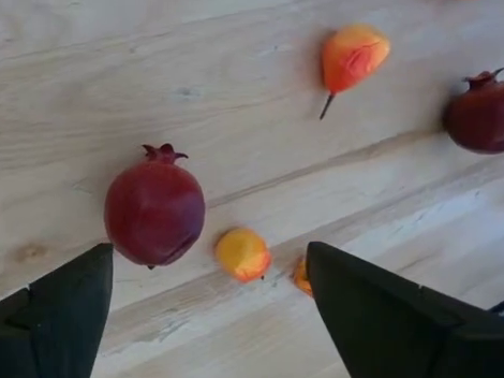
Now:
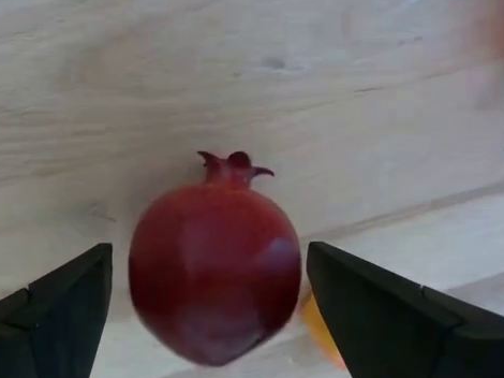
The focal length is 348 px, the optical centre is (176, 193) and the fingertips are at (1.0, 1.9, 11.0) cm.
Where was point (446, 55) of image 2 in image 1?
[280, 87]
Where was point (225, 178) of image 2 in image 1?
[159, 160]
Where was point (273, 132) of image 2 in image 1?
[186, 132]
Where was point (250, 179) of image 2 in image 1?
[174, 160]
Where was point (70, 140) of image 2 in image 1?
[62, 140]
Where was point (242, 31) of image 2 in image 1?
[165, 74]
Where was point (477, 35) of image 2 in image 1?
[296, 76]
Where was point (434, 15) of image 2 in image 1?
[272, 64]
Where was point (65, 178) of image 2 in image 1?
[58, 165]
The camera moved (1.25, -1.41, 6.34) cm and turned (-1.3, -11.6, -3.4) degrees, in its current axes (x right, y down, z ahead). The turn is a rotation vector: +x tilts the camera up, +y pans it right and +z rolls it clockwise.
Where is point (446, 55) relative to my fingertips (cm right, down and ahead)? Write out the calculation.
Same point in image 1: (280, 87)
Lens distortion: small
Without the rotation = (280, 87) rotated by (1.3, 11.6, 3.4) degrees = (371, 78)
Disparity in x = 371 - 446 = -75 px
Pixels from centre = 371 - 176 = 195 px
Depth = (focal length * move right - pixels from centre * move ahead) / disparity = (348 * 1.25 - 195 * 6.34) / (-75) = (435 - 1236.3) / (-75) = -801.3 / (-75) = 10.7 cm
Right of the camera = (x - centre x) * depth / focal length = (446 - 176) * 10.7 / 348 = 8.3 cm
Down from the camera = (y - centre y) * depth / focal length = (55 - 193) * 10.7 / 348 = -4.2 cm
Offset = (right, down, depth) - fingertips = (8.3, -4.2, 10.7) - (1.0, 1.9, 11.0) = (7.3, -6.1, -0.3) cm
Is that point where the fingertips would close? no
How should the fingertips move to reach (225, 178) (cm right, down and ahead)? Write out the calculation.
Same point in image 1: (159, 160)
Lens distortion: small
Without the rotation = (159, 160) rotated by (1.3, 11.6, 3.4) degrees = (232, 153)
Disparity in y = 153 - 178 = -25 px
Pixels from centre = 153 - 193 = -40 px
Depth = (focal length * move down - pixels from centre * move ahead) / disparity = (348 * (-1.41) - (-40) * 6.34) / (-25) = (-490.68 - (-253.6)) / (-25) = -237.08 / (-25) = 9.5 cm
Right of the camera = (x - centre x) * depth / focal length = (225 - 176) * 9.5 / 348 = 1.3 cm
Down from the camera = (y - centre y) * depth / focal length = (178 - 193) * 9.5 / 348 = -0.4 cm
Offset = (right, down, depth) - fingertips = (1.3, -0.4, 9.5) - (1.0, 1.9, 11.0) = (0.3, -2.3, -1.5) cm
Is that point where the fingertips would close? no
